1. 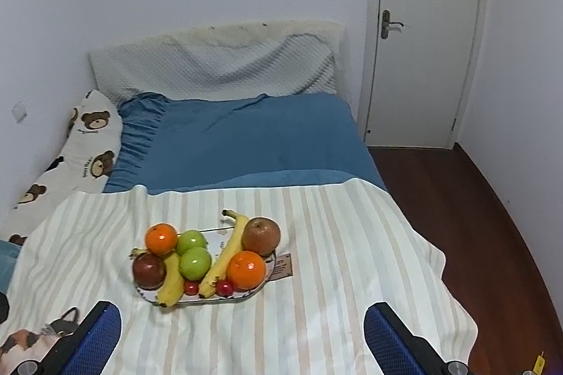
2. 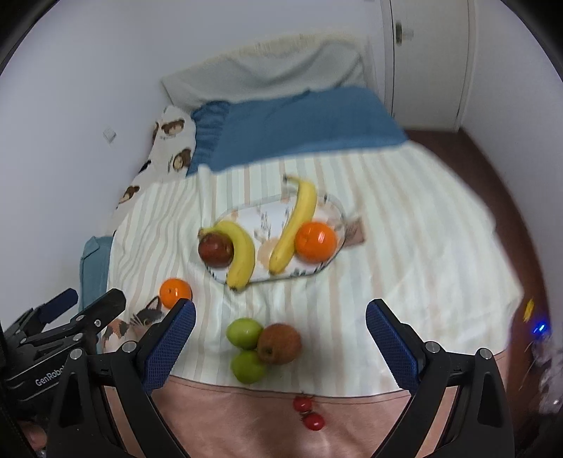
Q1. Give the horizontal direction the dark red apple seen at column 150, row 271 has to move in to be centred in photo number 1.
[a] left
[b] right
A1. [b] right

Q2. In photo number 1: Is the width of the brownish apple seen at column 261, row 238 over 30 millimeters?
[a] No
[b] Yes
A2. [b] Yes

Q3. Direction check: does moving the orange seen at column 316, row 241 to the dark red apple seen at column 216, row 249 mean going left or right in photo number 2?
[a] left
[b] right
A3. [a] left

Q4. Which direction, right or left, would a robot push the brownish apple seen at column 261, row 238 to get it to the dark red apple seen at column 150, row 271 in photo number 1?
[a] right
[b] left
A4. [b] left

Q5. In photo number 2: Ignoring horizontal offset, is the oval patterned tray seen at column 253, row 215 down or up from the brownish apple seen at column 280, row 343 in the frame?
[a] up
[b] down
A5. [a] up

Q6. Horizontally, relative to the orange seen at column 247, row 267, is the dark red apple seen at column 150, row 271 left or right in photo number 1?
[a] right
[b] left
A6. [b] left

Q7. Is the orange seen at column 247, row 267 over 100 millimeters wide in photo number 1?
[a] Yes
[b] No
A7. [b] No

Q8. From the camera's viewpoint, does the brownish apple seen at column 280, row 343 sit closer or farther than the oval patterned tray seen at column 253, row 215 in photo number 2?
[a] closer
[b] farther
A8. [a] closer

